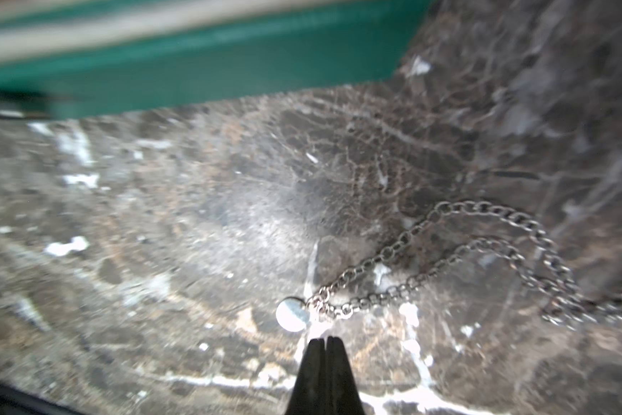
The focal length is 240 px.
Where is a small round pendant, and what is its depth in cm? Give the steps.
Location: (293, 314)
Opposite edges: (277, 307), (308, 321)
Apparent size = √((308 − 277)² + (321 − 307)²) = 34 px
Actual size ≈ 1.8 cm
Distance from the camera = focal length × actual size / apparent size = 240 × 1.8 / 34 = 12.7 cm
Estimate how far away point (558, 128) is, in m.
0.088
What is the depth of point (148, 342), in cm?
15.3
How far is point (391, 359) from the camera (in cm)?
12.8
